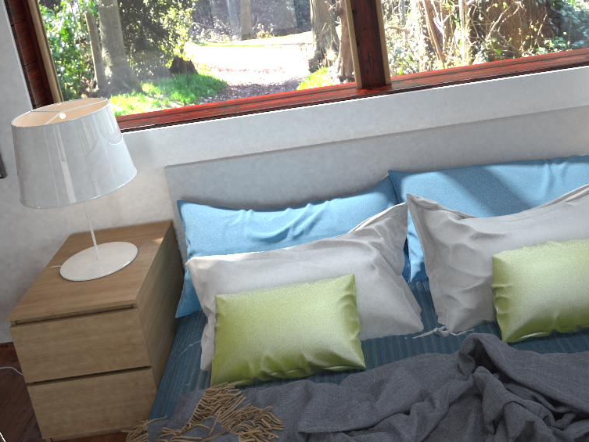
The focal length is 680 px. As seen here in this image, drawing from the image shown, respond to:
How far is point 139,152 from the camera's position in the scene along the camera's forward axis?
280 centimetres

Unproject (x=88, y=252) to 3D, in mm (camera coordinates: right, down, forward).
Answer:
(-783, 111, 2721)

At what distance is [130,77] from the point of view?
2815 mm

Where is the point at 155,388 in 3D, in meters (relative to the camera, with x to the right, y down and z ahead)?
(-0.47, 0.56, 2.49)

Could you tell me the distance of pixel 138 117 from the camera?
289 cm

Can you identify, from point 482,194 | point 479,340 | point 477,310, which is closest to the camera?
point 479,340

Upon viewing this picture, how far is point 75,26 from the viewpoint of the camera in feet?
8.63

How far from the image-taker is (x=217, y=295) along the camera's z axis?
2370 millimetres

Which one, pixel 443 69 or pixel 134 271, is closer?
pixel 134 271

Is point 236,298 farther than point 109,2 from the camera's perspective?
No

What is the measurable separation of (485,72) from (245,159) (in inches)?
41.1

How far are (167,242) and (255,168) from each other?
452mm

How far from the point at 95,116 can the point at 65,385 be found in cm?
91

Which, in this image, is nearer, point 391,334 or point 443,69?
point 391,334

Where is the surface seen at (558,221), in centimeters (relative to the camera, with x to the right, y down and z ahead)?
(89, 0, 228)

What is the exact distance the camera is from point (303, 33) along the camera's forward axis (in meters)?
2.71

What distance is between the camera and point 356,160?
2755 millimetres

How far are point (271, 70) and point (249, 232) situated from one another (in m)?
0.69

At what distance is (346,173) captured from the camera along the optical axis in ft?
9.12

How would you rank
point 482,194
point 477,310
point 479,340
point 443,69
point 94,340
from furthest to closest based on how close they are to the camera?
1. point 443,69
2. point 482,194
3. point 94,340
4. point 477,310
5. point 479,340

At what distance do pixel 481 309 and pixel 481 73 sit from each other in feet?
3.29

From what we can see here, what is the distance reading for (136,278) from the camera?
2.48m

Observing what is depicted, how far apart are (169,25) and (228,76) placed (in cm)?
32
